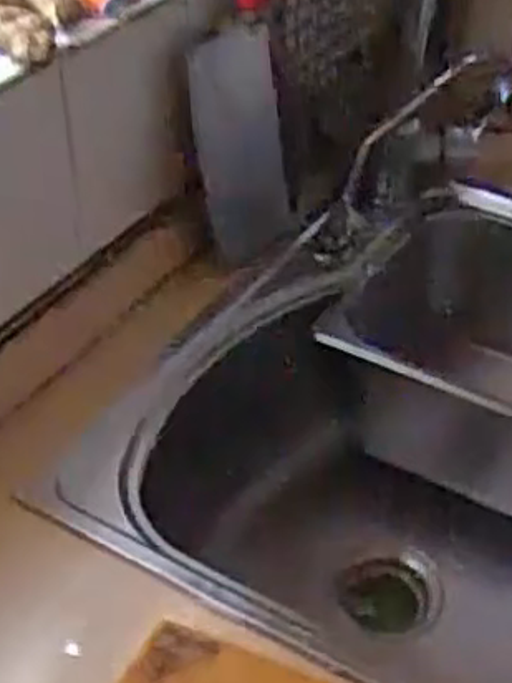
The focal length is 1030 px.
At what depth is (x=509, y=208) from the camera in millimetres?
1029

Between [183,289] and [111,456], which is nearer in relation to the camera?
[111,456]

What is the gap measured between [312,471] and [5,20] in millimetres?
460

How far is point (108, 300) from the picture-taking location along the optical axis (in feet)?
2.731

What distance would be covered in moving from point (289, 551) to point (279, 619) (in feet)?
0.906

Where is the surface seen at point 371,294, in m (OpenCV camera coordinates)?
(0.106, -0.042, 0.943)

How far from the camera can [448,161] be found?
40.07 inches

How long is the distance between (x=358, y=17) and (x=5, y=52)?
46.3 centimetres

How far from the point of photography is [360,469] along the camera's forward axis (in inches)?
37.24

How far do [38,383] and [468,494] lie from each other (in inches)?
16.04

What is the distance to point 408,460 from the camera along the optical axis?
944 millimetres

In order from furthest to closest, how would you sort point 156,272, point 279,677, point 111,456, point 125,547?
point 156,272
point 111,456
point 125,547
point 279,677

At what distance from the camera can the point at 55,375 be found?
77.4 cm

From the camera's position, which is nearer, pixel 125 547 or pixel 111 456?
pixel 125 547

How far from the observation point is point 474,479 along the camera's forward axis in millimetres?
934

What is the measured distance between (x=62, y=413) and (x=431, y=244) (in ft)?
1.299

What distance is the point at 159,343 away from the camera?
845 millimetres

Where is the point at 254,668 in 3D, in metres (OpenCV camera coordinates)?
(-0.001, 0.197, 0.602)

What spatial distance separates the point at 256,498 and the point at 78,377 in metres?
0.238

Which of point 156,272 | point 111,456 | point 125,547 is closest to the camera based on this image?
point 125,547

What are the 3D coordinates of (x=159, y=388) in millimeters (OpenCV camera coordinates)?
(-76, 39, 819)

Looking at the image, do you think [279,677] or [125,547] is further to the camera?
[125,547]

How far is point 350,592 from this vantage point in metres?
0.913
